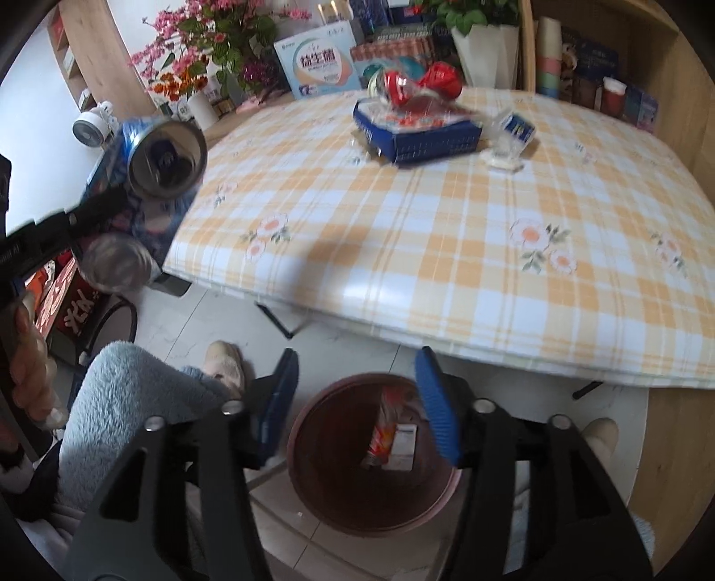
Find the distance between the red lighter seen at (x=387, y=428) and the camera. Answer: About 0.556 meters.
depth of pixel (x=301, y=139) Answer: About 0.436 meters.
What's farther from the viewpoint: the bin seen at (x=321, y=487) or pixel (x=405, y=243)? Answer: The bin seen at (x=321, y=487).
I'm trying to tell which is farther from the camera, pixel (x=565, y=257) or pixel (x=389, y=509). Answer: Pixel (x=389, y=509).
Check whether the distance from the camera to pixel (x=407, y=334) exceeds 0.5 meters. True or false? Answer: False.
